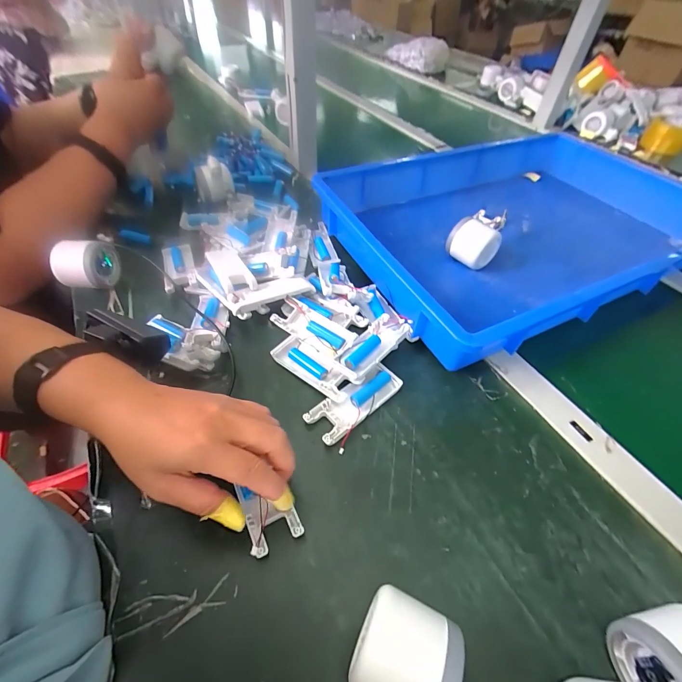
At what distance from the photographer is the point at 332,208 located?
1.529 feet

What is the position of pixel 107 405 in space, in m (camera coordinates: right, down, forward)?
(-0.162, 0.045, 0.236)

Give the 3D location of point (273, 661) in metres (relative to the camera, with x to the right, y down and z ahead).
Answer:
(-0.046, 0.217, 0.231)

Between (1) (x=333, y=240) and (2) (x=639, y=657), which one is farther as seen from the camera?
(1) (x=333, y=240)

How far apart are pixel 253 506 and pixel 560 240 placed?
0.586 meters

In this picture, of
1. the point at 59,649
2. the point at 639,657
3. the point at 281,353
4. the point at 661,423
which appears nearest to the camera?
the point at 59,649

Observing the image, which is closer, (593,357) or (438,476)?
(438,476)

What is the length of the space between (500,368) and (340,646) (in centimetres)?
29.9

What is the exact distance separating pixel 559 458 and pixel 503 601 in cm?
14.0

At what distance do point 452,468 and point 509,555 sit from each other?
0.249 feet

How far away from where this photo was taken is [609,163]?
0.618 meters

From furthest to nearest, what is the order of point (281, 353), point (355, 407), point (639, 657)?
point (281, 353), point (355, 407), point (639, 657)

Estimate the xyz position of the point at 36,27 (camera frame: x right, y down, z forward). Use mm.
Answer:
(-1001, -1031, 1119)

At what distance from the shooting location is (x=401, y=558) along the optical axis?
0.269 metres

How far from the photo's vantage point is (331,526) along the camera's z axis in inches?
11.22

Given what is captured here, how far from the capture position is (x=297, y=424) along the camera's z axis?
1.106 feet

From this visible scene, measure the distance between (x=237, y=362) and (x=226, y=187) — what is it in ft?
1.117

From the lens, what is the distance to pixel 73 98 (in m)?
0.634

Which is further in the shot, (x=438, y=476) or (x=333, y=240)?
(x=333, y=240)

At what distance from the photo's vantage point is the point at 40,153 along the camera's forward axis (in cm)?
62.0

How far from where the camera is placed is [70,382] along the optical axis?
0.799 ft

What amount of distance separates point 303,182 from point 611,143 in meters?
0.779

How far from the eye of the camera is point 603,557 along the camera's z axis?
0.896 ft
